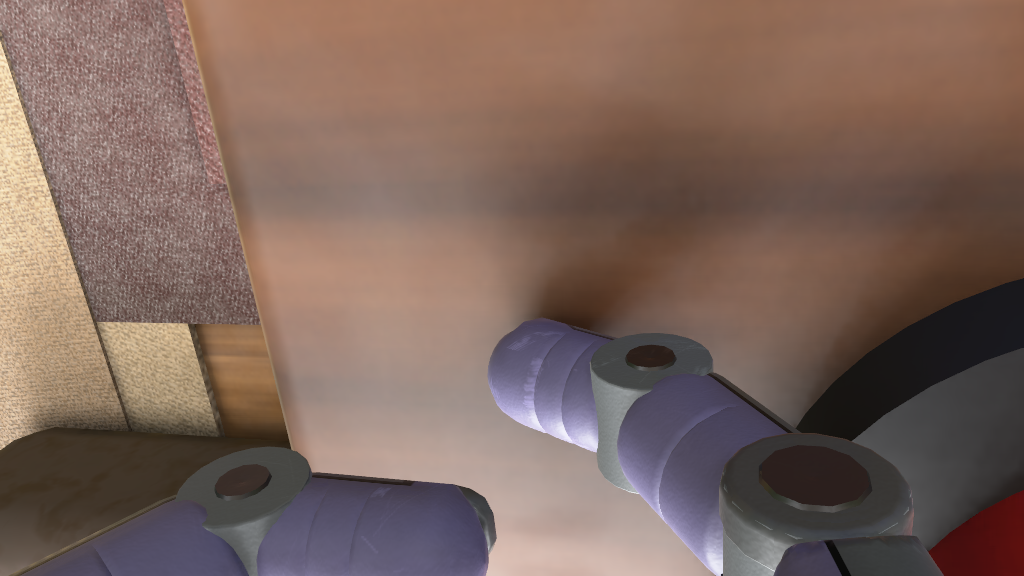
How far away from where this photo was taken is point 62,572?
0.09m

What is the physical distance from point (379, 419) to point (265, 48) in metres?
0.07

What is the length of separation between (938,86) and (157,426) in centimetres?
130.1

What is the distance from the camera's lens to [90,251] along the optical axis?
3.747 ft

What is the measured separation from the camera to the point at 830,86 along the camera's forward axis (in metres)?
0.12

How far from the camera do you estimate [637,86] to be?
0.12 meters

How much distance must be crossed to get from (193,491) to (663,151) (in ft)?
0.26

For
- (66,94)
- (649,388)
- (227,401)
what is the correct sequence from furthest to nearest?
(227,401) > (66,94) > (649,388)

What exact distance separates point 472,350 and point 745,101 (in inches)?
2.45

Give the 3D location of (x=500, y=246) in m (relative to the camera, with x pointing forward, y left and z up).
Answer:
(0.138, 0.002, 0.007)

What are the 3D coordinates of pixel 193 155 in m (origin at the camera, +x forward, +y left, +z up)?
(1.039, 0.397, 0.165)

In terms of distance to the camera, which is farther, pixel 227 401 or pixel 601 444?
pixel 227 401

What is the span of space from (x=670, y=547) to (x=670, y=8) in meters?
0.10

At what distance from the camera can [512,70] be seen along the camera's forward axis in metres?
0.13

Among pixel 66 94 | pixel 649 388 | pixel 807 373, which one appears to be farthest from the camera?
pixel 66 94

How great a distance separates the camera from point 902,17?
0.360 ft

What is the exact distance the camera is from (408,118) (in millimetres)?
133

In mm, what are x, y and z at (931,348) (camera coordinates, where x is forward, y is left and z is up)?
(117, -59, -9)

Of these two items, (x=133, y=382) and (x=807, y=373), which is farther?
(x=133, y=382)

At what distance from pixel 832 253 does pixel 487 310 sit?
5.6cm

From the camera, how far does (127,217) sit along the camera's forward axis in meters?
1.10

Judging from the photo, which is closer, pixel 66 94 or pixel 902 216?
pixel 902 216

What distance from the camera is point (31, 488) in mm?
1102
